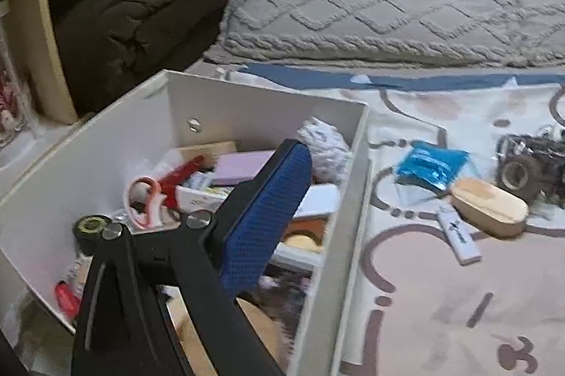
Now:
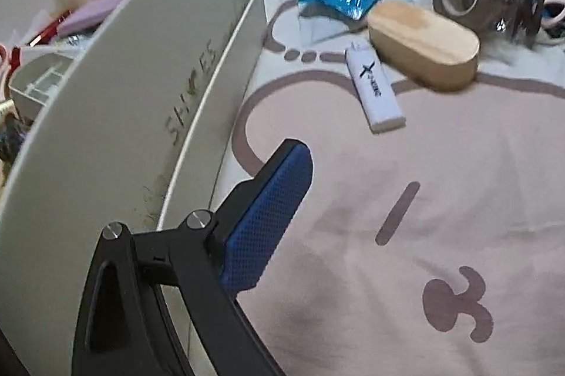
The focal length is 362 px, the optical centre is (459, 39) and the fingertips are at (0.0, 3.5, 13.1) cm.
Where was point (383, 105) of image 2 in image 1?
[467, 249]
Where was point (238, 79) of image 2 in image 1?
[352, 226]
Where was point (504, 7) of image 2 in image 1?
[543, 184]
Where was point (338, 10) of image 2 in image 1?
[427, 182]
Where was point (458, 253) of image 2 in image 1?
[517, 329]
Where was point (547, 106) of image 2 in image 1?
out of view
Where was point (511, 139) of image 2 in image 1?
[548, 266]
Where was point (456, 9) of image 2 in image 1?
[511, 185]
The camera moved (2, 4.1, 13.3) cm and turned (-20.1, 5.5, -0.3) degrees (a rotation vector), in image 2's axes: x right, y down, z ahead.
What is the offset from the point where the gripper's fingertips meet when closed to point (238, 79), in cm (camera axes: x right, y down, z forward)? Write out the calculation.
Same point in image 1: (352, 226)
Lens distortion: too large to triangulate
Depth ≈ 19.7 cm
Right of the camera ≈ -13.9 cm
Down from the camera ≈ 2.5 cm
Offset = (right, down, depth) - fingertips = (-13.9, 2.5, 19.7) - (0.0, 3.5, 13.1) = (-13.9, -1.0, 6.6) cm
Would closing now pinch that exact spot? no
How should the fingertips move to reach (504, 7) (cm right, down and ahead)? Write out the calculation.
Same point in image 1: (543, 184)
Lens distortion: too large to triangulate
Depth ≈ 23.9 cm
Right of the camera = (x - centre x) · depth / focal length = (504 - 459) · 23.9 / 362 = 3.0 cm
Down from the camera = (y - centre y) · depth / focal length = (7 - 39) · 23.9 / 362 = -2.1 cm
Offset = (right, down, depth) - fingertips = (3.0, -2.1, 23.9) - (0.0, 3.5, 13.1) = (3.0, -5.6, 10.8) cm
Would closing now pinch that exact spot? no
